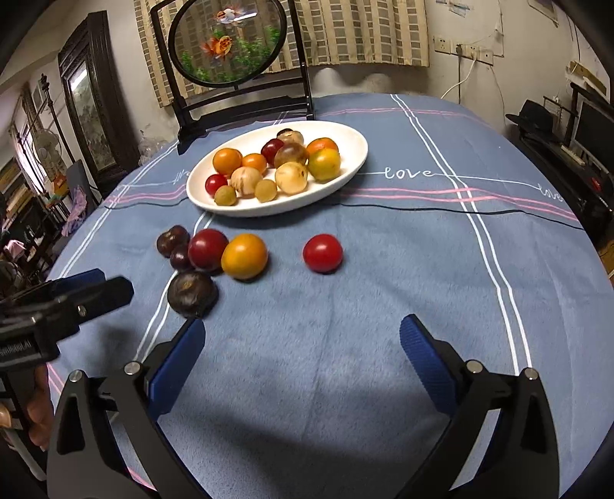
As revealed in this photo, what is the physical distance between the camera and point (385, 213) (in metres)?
0.228

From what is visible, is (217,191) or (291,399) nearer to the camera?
(291,399)

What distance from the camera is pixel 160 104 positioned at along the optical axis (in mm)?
999

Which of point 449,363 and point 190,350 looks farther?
point 190,350

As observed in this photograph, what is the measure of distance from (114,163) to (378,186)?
69.97 inches

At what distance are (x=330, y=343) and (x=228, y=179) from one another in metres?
0.249

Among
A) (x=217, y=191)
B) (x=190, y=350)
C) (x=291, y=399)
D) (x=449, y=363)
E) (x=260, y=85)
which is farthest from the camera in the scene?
(x=260, y=85)

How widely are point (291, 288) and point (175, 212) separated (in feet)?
0.734

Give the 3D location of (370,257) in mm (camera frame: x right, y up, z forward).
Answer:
(56, -6, 195)

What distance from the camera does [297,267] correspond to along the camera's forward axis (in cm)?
20.4

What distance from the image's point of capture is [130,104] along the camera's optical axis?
1052 millimetres

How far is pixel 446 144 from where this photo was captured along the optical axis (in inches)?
12.11

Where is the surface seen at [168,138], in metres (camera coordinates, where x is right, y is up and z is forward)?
(-0.907, 0.749, 1.254)

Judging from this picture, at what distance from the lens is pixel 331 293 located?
7.08 inches

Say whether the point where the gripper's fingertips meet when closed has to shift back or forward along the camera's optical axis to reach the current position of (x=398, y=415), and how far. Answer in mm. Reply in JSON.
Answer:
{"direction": "back", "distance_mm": 21}

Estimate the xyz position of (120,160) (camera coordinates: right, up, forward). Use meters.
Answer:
(-1.248, 0.612, 1.155)

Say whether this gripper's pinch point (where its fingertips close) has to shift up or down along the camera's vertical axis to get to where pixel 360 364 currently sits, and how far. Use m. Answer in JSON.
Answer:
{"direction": "down", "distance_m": 0.037}

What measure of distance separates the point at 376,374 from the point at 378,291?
0.209ft

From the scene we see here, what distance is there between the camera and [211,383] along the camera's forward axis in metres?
0.141

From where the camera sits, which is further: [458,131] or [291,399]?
[458,131]

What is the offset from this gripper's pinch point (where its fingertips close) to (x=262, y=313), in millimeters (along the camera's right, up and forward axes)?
(-33, -12, 47)

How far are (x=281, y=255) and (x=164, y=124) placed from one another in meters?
1.552

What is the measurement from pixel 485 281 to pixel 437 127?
13.52 inches

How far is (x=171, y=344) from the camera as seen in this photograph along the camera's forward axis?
0.260 ft

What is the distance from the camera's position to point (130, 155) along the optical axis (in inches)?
46.68

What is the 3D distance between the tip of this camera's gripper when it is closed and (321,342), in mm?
37

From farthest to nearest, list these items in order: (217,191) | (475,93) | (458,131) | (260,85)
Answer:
(475,93) > (260,85) > (458,131) > (217,191)
